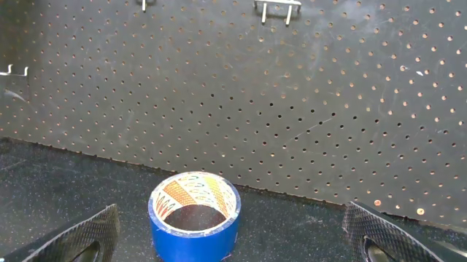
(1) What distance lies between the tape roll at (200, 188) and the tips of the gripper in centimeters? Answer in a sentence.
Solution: Measured at the fingertips, my distance to the tape roll is 18.6 centimeters.
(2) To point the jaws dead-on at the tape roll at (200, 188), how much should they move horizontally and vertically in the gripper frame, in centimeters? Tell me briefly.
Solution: It's 4.0 centimeters to the left and 11.5 centimeters down.
